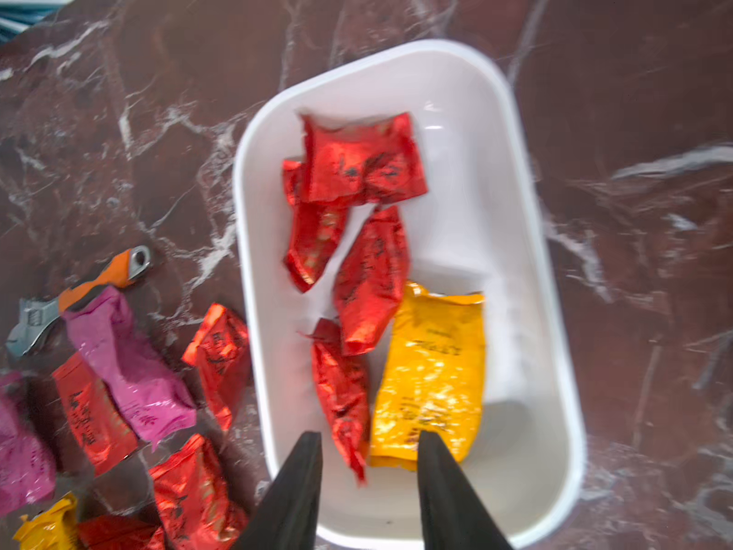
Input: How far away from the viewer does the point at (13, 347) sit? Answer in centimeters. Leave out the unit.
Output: 32.0
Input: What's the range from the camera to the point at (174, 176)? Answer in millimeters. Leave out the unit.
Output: 289
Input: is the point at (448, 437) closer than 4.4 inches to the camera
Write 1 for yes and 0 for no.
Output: 0
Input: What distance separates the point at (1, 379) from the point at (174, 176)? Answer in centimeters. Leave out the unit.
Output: 26.8
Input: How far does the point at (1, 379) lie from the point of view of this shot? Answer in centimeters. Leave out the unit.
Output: 31.6
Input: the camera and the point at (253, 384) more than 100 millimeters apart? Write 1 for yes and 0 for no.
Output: 1
